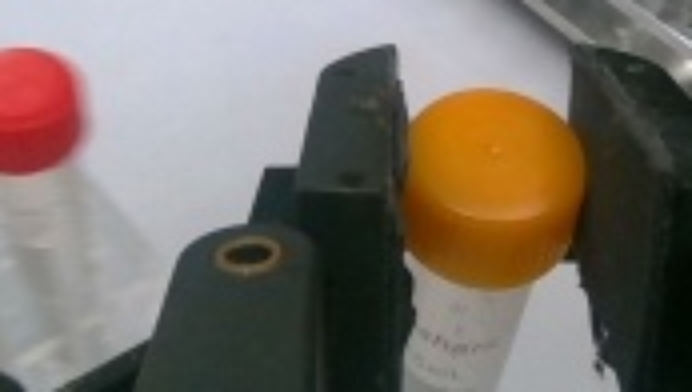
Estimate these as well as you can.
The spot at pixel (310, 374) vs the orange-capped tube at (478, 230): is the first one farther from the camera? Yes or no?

No.

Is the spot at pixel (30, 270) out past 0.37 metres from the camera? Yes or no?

No.

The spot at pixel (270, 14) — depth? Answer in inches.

14 inches.

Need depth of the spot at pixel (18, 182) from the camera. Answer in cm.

16 centimetres.

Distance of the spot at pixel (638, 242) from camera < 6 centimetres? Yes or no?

No.

